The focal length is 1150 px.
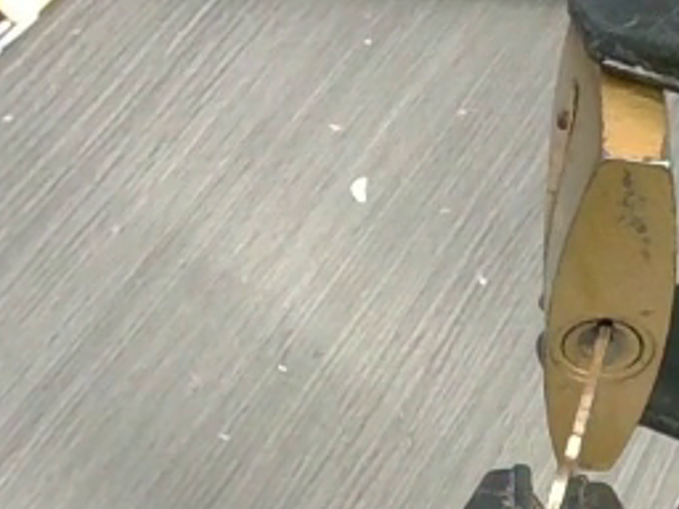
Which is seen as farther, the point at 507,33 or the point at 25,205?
the point at 507,33

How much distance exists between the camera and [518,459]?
462mm

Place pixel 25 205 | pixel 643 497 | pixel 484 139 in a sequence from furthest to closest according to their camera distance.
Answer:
1. pixel 484 139
2. pixel 643 497
3. pixel 25 205

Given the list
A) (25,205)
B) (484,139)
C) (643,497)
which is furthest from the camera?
(484,139)

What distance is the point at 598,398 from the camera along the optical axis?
0.17 metres

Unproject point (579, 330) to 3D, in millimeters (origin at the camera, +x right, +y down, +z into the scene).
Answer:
(35, 11, 162)

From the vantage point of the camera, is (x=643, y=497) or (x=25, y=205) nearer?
(x=25, y=205)

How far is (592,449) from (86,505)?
270 millimetres

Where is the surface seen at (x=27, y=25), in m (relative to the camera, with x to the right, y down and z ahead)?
(-0.110, -0.083, 0.457)

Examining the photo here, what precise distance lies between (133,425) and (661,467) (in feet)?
0.73

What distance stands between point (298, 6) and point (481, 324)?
153 millimetres

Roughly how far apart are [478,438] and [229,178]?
0.465 feet

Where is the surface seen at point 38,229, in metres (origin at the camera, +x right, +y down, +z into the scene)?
(-0.103, -0.008, 0.435)

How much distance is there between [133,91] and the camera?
463 mm

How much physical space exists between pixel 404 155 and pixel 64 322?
0.15m

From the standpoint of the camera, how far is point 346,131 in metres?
0.49

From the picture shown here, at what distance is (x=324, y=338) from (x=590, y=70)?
0.31m

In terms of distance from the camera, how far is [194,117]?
0.47 m

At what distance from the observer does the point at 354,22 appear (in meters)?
0.51

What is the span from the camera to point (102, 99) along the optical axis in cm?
45.8

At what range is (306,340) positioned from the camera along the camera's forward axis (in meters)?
0.45

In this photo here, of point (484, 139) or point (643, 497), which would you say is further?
point (484, 139)

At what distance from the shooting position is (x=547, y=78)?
52.9cm
